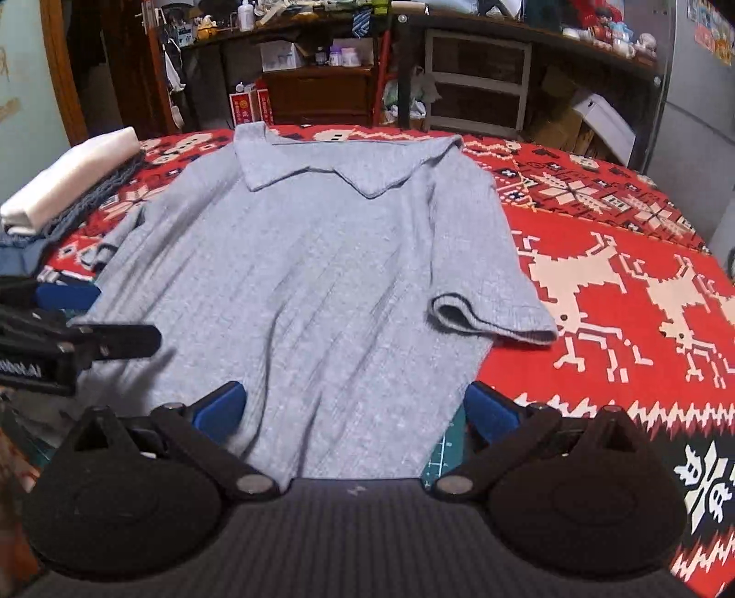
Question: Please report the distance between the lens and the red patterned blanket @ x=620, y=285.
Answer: 20.6 centimetres.

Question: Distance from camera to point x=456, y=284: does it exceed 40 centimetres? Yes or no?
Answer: No.

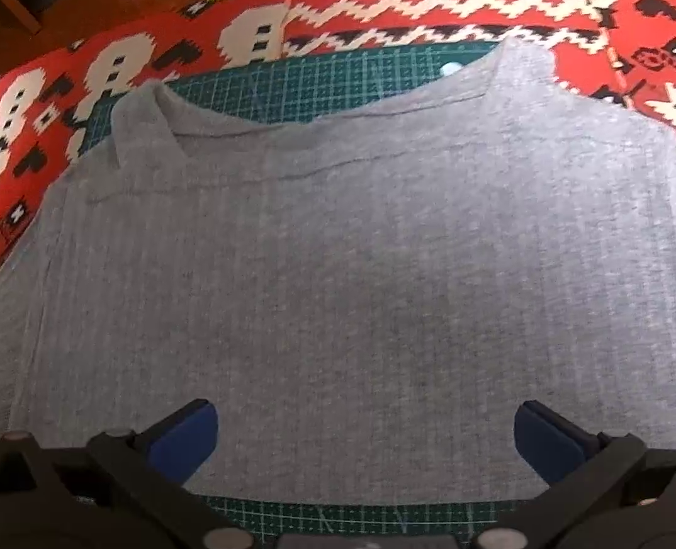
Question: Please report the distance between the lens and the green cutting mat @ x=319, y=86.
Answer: 27.6 centimetres.

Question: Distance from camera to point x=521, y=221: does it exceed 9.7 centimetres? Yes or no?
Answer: Yes.

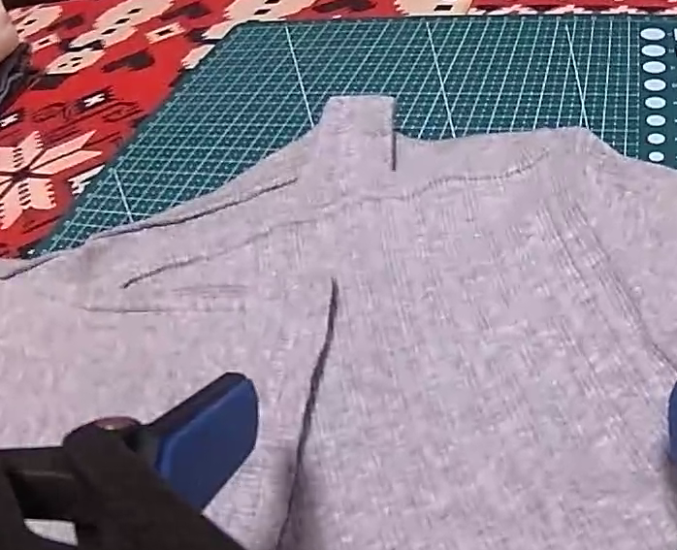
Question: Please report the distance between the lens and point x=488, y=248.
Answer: 24.4 centimetres.

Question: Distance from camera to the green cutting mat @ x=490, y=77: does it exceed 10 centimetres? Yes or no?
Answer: Yes.

